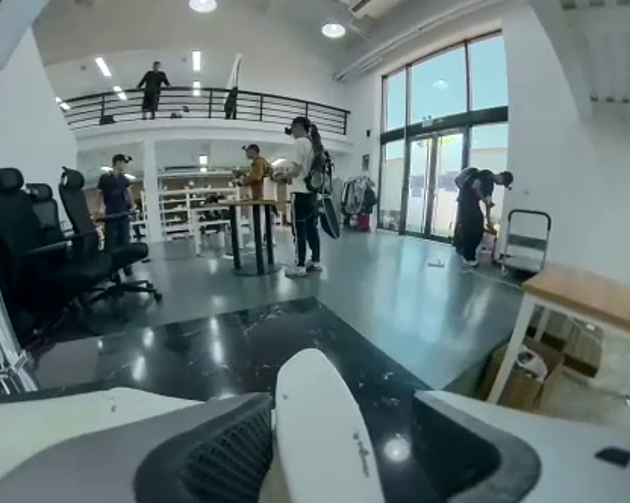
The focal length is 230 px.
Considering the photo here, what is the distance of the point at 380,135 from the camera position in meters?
5.82

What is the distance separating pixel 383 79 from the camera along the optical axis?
5343mm

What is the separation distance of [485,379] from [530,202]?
3.27m

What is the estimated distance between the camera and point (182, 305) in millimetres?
1764

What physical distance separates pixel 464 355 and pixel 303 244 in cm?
179.2

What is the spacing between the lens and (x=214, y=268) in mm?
2778

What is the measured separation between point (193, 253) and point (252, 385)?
3957mm

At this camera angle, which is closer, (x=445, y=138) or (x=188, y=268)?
(x=188, y=268)

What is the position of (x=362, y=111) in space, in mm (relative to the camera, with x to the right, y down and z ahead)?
(1225, -3924, 5860)

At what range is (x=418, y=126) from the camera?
483.8cm

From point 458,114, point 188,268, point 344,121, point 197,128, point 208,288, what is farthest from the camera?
point 344,121

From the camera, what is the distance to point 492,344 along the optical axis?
1.12m

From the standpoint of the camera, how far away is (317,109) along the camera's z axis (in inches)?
231.57

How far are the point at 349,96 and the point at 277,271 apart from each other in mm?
6186

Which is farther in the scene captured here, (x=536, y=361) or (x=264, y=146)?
(x=264, y=146)

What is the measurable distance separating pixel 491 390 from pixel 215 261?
329.6cm

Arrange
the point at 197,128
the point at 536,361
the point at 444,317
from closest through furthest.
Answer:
the point at 536,361 → the point at 444,317 → the point at 197,128

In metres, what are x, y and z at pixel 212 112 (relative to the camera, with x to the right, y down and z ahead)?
(-2.532, -3.407, 5.127)

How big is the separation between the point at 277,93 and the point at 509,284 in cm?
650.9

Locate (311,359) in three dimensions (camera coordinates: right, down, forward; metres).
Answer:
(-0.003, 0.055, 0.108)

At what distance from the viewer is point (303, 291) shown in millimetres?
2035

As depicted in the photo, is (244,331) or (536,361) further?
(536,361)

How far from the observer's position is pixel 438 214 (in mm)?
4774
